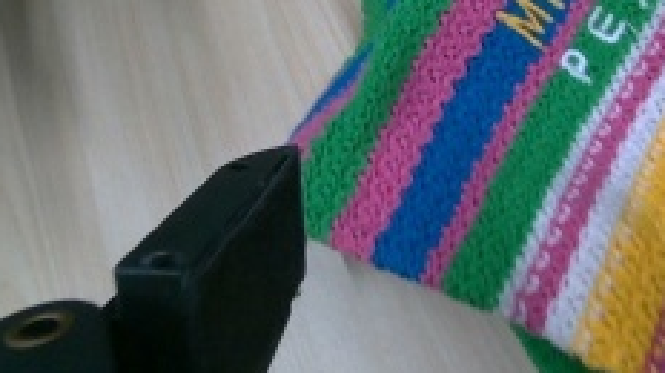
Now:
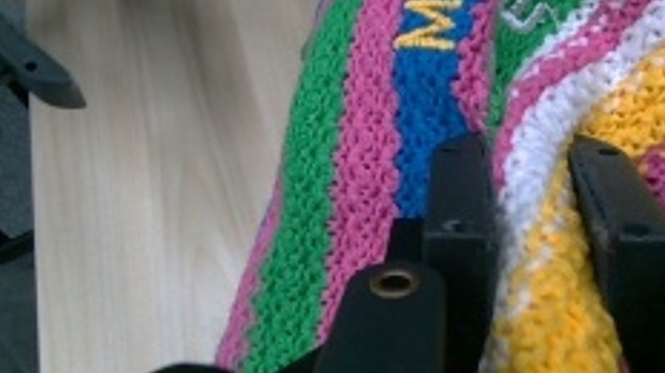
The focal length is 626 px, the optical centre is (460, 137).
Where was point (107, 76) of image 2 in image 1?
out of view
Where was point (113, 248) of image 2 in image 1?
out of view
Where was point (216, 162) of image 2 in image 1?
[25, 176]
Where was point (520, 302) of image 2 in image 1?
moved
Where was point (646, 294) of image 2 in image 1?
on the gripper
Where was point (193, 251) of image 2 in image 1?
out of view
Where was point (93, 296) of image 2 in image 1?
out of view
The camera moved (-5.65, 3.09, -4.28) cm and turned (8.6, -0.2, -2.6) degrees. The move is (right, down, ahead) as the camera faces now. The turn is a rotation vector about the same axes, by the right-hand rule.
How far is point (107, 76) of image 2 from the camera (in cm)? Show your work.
Match in image 1: out of view, so can't triangulate
Depth ≈ 30.3 cm
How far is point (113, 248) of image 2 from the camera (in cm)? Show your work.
Match in image 1: out of view, so can't triangulate
Depth ≈ 25.5 cm
